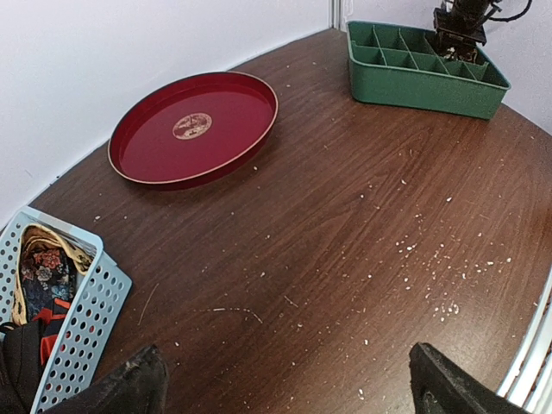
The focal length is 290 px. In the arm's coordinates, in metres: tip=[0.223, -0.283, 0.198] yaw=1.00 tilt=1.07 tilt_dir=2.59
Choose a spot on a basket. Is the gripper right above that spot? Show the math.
Basket: pixel (102, 291)
Going straight down, the gripper lands at: (298, 386)
Error right in the picture ≈ -0.201 m
Error up in the picture ≈ 0.074 m
Picture right, in the arm's axes = (cos(yaw), sin(yaw)) = (cos(1.00), sin(1.00)) = (0.540, 0.841)
Picture up, in the arm's axes = (-sin(yaw), cos(yaw)) = (-0.841, 0.540)
Move = error right × picture right + error up × picture up = -0.201 × (0.540, 0.841) + 0.074 × (-0.841, 0.540) = (-0.171, -0.129) m
Goal = tip + move = (0.223, -0.283) + (-0.171, -0.129) = (0.052, -0.412) m
Distance to move = √((-0.171)² + (-0.129)²) = 0.214 m
Lined up (within 0.02 m)? 0.214 ≥ 0.02, so no
